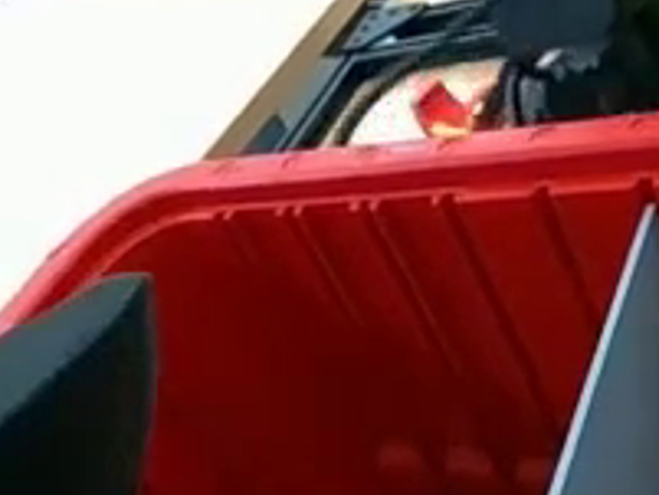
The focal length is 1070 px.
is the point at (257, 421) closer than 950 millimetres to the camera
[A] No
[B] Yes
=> B
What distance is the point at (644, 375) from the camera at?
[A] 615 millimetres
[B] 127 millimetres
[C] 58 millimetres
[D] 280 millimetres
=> D
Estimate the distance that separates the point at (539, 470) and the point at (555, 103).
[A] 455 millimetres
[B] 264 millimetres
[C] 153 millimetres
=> C
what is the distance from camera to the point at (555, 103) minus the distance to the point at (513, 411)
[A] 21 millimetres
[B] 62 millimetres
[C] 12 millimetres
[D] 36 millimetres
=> B
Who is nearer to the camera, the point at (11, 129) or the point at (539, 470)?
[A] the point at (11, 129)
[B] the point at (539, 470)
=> B
